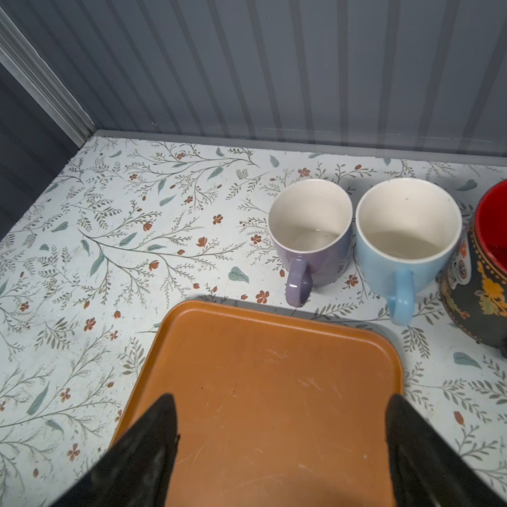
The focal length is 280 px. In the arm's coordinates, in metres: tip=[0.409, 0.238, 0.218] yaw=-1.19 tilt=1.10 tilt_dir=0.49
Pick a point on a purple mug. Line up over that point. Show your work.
Purple mug: at (309, 237)
Going straight down, the gripper lands at: (323, 442)
Offset right in the image ≈ 0.002 m
Offset up in the image ≈ 0.212 m
Image right, in the arm's axes = (cos(yaw), sin(yaw)) = (cos(-1.19), sin(-1.19)) = (0.372, -0.928)
Image up, in the arm's axes = (-sin(yaw), cos(yaw)) = (0.928, 0.372)
Move = offset right × image right + offset up × image up = 0.002 × (0.372, -0.928) + 0.212 × (0.928, 0.372) = (0.197, 0.077) m
New position = tip + move = (0.409, 0.238) + (0.197, 0.077) = (0.606, 0.315) m
Length of the move = √(0.197² + 0.077²) = 0.212 m
Lined up already (within 0.02 m)? 0.212 ≥ 0.02, so no
